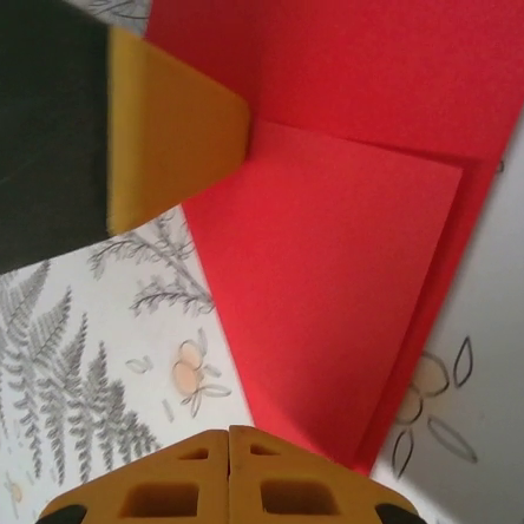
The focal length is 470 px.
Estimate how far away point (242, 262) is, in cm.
11.5
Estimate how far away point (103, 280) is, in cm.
15.5
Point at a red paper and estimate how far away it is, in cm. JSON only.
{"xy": [318, 277], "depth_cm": 10.1}
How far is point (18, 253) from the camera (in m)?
0.085
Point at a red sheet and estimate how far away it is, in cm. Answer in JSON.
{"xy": [428, 77], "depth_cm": 8.3}
